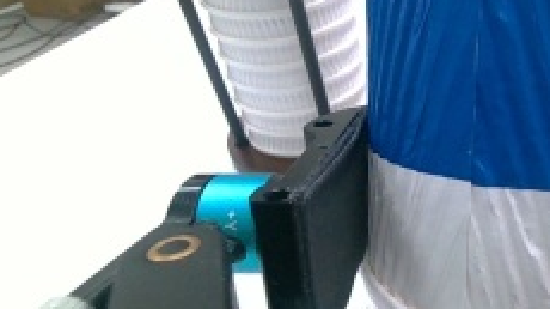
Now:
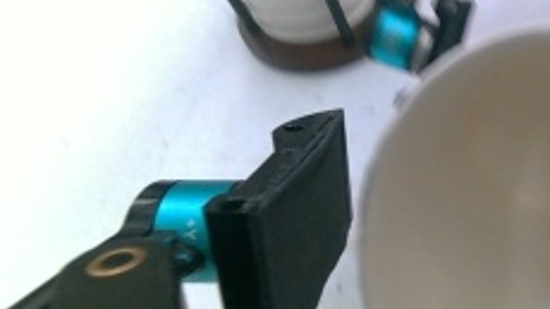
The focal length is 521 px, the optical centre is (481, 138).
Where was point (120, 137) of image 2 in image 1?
[67, 240]
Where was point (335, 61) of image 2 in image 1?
hidden
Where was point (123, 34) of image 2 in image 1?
[111, 144]
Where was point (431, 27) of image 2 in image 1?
moved
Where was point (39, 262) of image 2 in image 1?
out of view
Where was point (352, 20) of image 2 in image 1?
hidden
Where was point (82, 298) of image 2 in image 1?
on the gripper
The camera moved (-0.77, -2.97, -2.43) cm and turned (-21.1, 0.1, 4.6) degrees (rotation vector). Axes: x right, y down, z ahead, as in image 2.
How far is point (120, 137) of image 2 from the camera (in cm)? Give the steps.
Match in image 1: (67, 240)
Lens distortion: small
Without the rotation = (67, 240) rotated by (21.1, -0.1, -4.6) degrees = (73, 79)
Disparity in y = 79 − 137 = -58 px
Pixels from centre = 79 − 138 = -59 px
Depth = (focal length × move down − pixels from centre × move ahead) ÷ disparity = (521 × (-2.97) − (-59) × (-2.43)) ÷ (-58) = (-1547.37 − 143.37) ÷ (-58) = -1690.74 ÷ (-58) = 29.2 cm
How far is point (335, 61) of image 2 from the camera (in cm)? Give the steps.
Match in image 1: hidden, so can't triangulate
Depth by eye ≈ 30.3 cm
